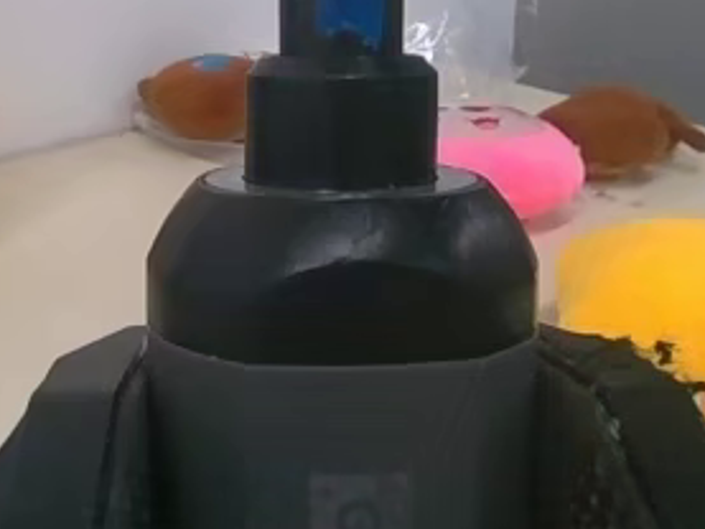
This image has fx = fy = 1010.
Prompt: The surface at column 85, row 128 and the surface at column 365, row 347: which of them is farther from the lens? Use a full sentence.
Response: From the camera's viewpoint, the farther of the surface at column 85, row 128 and the surface at column 365, row 347 is the surface at column 85, row 128.

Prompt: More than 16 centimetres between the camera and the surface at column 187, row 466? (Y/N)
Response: N

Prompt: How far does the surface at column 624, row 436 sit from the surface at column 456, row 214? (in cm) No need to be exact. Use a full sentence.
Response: The actual distance between the surface at column 456, row 214 and the surface at column 624, row 436 is close to 2 centimetres.

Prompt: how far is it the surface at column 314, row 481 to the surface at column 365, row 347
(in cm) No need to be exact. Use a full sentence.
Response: The 3D distance between the surface at column 314, row 481 and the surface at column 365, row 347 comes to 1 centimetre.

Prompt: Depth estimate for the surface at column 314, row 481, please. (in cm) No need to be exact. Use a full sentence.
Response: The surface at column 314, row 481 is at a depth of 8 centimetres.

